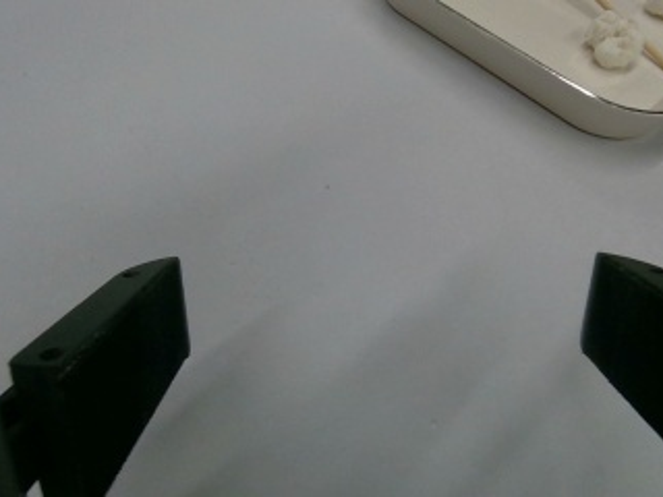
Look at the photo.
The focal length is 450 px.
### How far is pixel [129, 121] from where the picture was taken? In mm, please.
161

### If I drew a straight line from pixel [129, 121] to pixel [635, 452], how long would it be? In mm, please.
183

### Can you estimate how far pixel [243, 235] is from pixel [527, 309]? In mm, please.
87

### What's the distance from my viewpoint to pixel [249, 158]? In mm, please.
154

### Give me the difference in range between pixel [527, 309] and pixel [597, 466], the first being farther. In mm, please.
22

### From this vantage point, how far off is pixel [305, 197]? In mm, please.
147

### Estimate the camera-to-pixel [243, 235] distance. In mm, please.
138

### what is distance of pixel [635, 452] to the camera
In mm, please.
110

